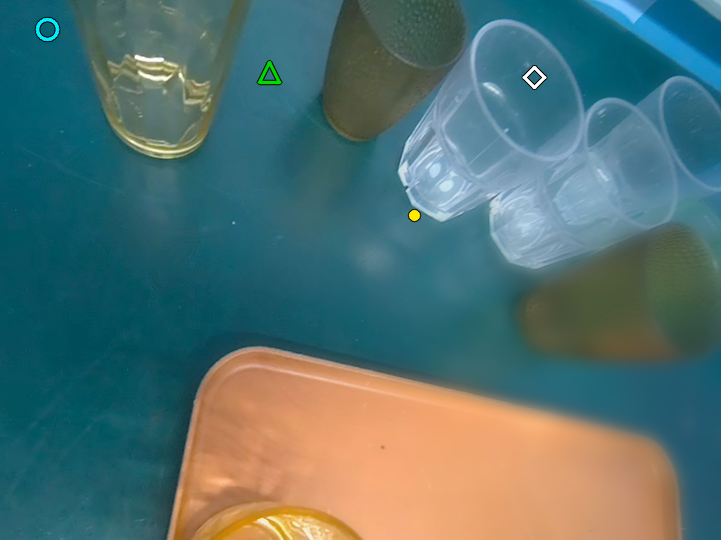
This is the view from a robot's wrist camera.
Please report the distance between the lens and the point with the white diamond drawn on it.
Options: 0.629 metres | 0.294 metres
0.294 metres
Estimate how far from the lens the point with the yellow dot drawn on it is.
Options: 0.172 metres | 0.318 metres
0.318 metres
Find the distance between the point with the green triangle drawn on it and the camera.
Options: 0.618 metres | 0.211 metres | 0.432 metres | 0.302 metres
0.302 metres
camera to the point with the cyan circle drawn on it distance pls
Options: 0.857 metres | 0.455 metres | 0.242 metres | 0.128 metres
0.242 metres
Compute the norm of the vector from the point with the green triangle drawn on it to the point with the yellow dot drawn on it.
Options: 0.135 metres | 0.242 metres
0.135 metres
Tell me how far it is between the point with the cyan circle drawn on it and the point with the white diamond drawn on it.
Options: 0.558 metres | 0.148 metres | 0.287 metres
0.287 metres
